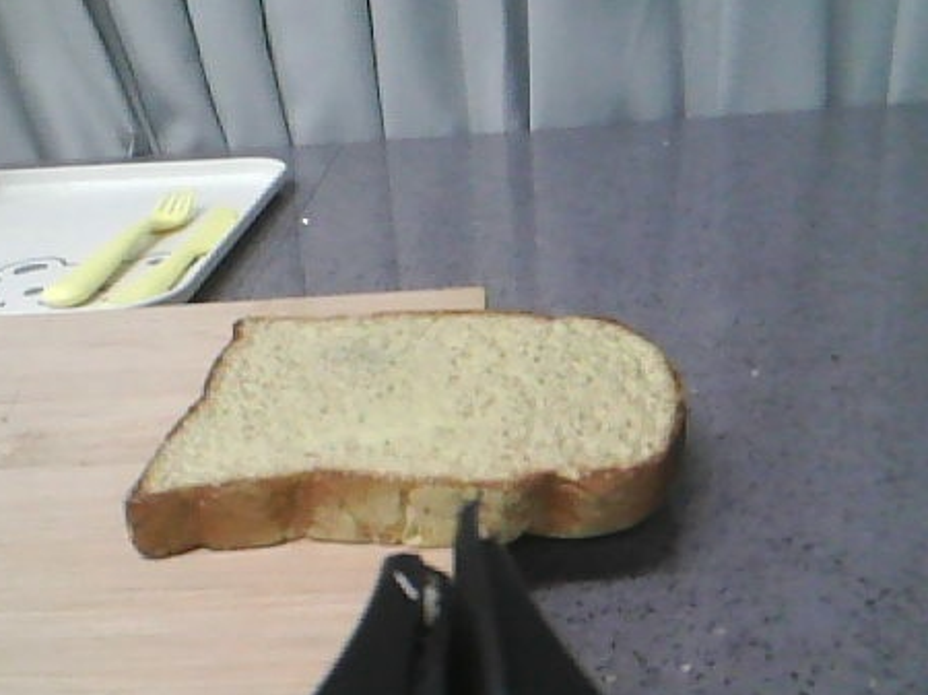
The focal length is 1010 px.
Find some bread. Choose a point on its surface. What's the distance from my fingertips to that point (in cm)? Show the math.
Where the fingertips would meet: pixel (454, 627), depth ~ 11.7 cm
Bread: pixel (333, 429), depth ~ 27.3 cm
Ahead = object depth - fingertip depth = 27.3 - 11.7 = 15.6 cm
Right of the fingertips ~ -2.9 cm
Down from the fingertips ~ -1.0 cm
Distance = sqrt(ahead**2 + right**2 + down**2) = sqrt(15.6**2 + (-2.9)**2 + (-1.0)**2) = 15.9 cm
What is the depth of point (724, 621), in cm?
24.1
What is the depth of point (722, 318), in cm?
40.4
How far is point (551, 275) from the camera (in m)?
0.47
